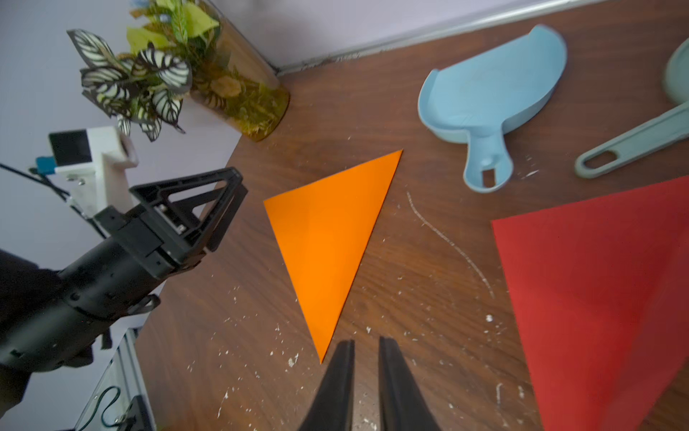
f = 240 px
the red paper at pixel (594, 258) separation from fingertips	205mm
left or right from the jaws to the orange paper at pixel (324, 216)	left
the orange paper at pixel (324, 216) ahead of fingertips along the approach axis	267mm
